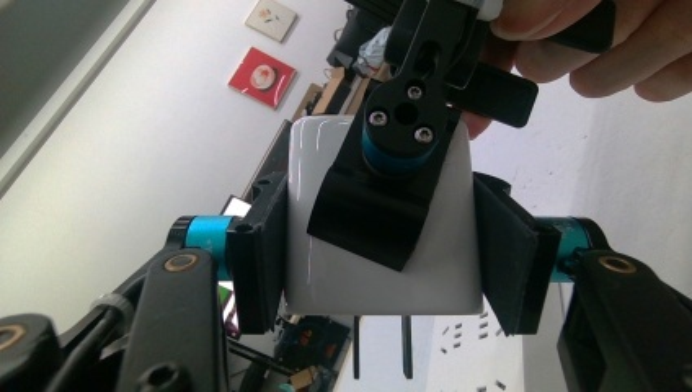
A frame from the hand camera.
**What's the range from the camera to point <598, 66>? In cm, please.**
11.2

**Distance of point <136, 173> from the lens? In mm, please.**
3045

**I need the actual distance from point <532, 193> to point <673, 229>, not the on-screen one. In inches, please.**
4.4

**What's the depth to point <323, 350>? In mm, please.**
2688

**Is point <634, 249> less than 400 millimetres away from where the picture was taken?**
yes

